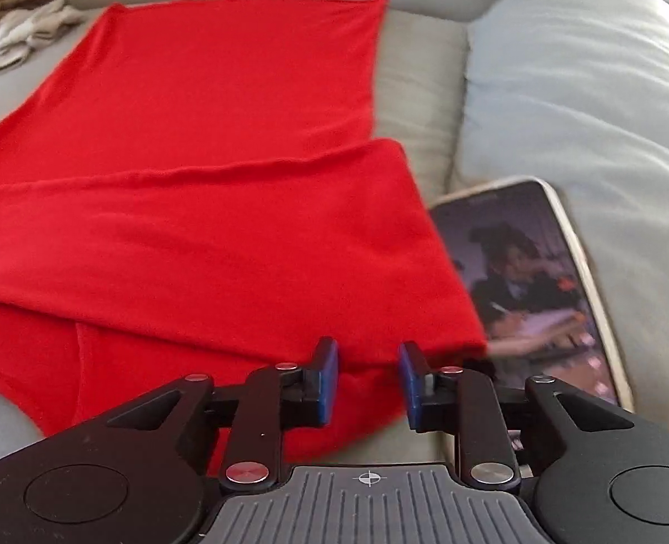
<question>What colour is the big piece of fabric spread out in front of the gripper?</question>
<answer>Bright red</answer>
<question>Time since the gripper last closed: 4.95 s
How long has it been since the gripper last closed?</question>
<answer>It has been 4.95 seconds since the gripper last closed.</answer>
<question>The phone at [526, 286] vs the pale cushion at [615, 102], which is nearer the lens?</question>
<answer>the phone</answer>
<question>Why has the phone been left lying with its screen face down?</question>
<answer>It's actually face up, with its screen showing</answer>
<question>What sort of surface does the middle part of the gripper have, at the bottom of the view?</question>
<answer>It has a row of raised parallel ridges running along it.</answer>
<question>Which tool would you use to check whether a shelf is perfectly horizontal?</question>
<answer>A spirit level</answer>
